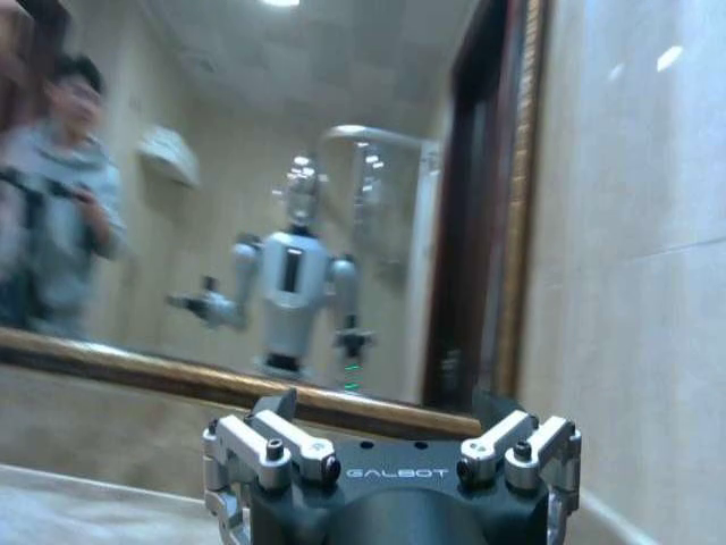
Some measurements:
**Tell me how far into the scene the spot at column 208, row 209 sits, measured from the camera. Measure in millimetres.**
Roughly 3191 millimetres from the viewpoint.

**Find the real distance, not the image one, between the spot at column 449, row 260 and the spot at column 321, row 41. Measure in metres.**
My estimate is 1.478 metres.

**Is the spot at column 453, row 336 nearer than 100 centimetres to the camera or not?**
No.

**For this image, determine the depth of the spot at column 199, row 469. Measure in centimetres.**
Roughly 65.4 centimetres from the viewpoint.

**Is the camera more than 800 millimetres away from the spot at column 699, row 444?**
No.

